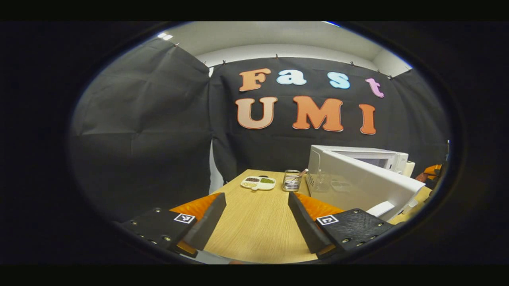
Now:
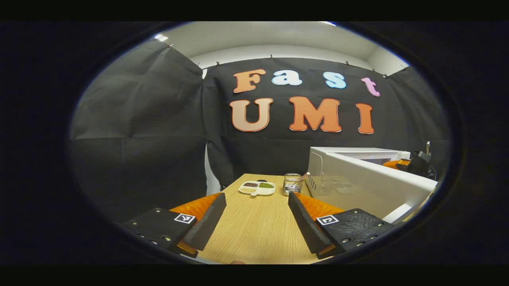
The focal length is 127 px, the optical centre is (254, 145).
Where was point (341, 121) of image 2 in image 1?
[343, 121]
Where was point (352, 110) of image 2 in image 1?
[355, 110]
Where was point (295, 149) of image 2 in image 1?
[297, 146]
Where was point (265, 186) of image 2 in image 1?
[265, 182]
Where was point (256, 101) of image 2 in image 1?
[261, 99]
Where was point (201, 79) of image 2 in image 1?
[208, 77]
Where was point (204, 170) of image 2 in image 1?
[209, 165]
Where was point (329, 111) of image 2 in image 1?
[332, 111]
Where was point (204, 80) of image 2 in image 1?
[211, 78]
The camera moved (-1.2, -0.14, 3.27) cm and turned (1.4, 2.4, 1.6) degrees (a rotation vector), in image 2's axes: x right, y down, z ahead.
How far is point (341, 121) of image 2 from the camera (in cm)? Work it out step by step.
Match in image 1: (343, 121)
Lens distortion: too large to triangulate
Estimated depth ≈ 74.5 cm
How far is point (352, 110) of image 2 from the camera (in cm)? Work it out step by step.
Match in image 1: (355, 110)
Lens distortion: too large to triangulate
Estimated depth ≈ 71.2 cm
